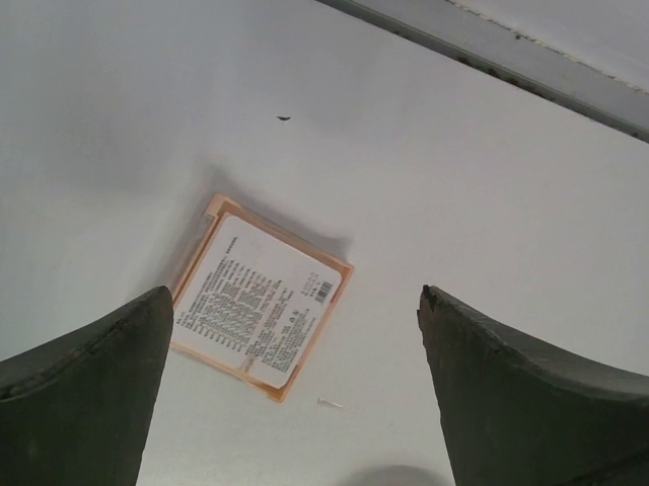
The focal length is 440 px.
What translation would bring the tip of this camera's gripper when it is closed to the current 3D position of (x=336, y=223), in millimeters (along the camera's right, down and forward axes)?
(15, -27, 51)

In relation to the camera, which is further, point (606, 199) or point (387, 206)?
point (606, 199)

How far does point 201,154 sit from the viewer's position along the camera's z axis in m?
0.18

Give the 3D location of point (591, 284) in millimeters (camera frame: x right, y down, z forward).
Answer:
(146, 23, 246)

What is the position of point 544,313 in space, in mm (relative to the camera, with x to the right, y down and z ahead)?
(117, 38, 239)

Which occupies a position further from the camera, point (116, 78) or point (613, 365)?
point (613, 365)

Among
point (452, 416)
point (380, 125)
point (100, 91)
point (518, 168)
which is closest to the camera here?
point (452, 416)

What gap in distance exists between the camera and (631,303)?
25.6 centimetres

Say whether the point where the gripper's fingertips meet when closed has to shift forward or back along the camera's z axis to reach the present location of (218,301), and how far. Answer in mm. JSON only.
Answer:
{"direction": "forward", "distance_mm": 31}

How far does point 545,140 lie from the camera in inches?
8.98

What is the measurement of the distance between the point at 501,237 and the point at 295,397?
0.427 ft

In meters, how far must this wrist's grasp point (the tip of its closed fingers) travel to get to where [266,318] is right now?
0.04

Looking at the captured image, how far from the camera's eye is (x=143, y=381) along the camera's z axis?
0.12m

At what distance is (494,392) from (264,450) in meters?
0.14

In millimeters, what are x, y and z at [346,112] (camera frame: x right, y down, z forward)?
(9, -58, 197)

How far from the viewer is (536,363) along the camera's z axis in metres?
0.08

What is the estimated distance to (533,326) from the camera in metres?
0.24

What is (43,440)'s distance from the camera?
2.80 inches

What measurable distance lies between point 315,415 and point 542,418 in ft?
0.48

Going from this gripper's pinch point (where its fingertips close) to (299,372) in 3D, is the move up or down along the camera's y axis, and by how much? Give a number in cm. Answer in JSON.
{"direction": "down", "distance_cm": 4.2}

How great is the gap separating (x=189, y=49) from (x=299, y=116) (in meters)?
0.05

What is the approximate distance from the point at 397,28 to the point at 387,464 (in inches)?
8.30

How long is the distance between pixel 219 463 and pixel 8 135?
164mm

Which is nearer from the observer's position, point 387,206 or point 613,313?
point 387,206

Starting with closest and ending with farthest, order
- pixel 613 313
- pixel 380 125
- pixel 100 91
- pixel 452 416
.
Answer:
1. pixel 452 416
2. pixel 100 91
3. pixel 380 125
4. pixel 613 313

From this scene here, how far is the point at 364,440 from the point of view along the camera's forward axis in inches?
8.49

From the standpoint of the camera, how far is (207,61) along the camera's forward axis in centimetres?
17.7
